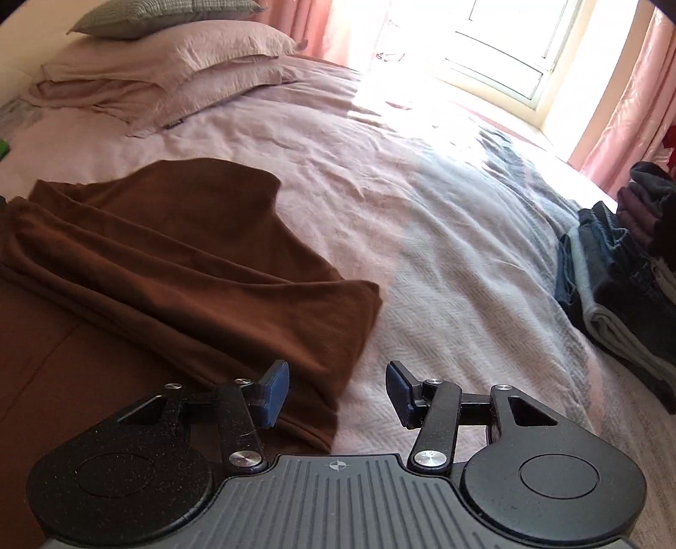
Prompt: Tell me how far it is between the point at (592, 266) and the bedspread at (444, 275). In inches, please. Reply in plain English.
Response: Just about 10.1 in.

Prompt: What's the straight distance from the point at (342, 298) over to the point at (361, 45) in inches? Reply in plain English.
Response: About 59.9 in.

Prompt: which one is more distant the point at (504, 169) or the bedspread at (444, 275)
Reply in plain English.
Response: Farther: the point at (504, 169)

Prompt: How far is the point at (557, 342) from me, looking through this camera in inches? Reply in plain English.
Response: 11.6 in.

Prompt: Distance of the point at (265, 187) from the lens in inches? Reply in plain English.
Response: 12.5 in.

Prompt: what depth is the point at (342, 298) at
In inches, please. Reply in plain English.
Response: 9.9 in.

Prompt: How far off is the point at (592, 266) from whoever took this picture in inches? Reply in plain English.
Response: Looks like 13.6 in.

